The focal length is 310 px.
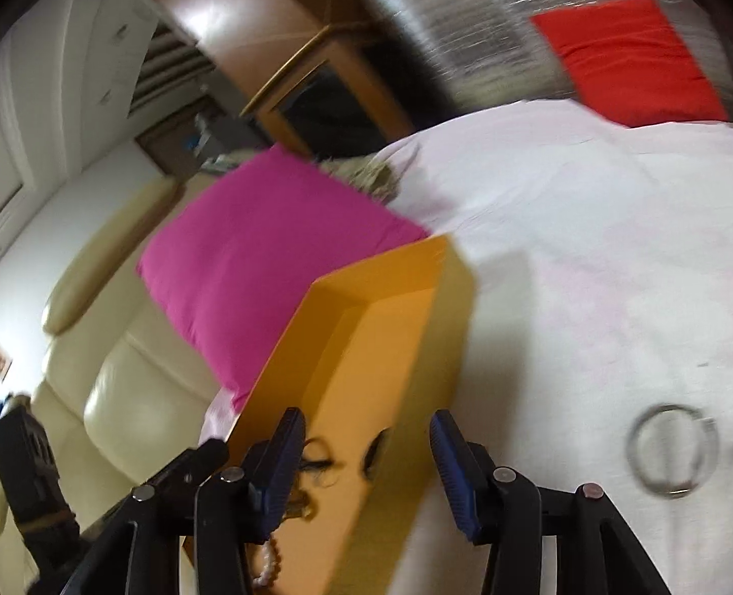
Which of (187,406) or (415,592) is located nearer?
(415,592)

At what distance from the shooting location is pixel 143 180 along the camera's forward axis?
3.211 m

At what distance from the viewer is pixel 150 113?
9.970 feet

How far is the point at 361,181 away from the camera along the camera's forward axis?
21.30 inches

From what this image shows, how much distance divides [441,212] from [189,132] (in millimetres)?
4816

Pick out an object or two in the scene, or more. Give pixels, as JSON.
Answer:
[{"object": "silver bangle", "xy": [670, 455]}, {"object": "dark ring", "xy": [377, 452]}]

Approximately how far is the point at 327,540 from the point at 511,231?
363 mm

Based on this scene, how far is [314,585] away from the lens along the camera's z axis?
0.162 metres

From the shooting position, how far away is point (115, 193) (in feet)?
9.608

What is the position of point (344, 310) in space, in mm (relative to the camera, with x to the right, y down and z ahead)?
(-30, 18, 423)

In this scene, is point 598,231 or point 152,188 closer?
point 598,231

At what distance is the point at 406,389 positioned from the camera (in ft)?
0.617

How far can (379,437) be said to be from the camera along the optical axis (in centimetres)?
23.4

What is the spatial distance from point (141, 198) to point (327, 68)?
59.2 cm

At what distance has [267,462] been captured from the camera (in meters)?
0.079

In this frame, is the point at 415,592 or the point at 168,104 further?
the point at 168,104

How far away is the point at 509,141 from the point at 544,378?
408 millimetres

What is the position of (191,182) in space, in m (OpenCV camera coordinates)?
(-0.505, -0.352, 0.768)
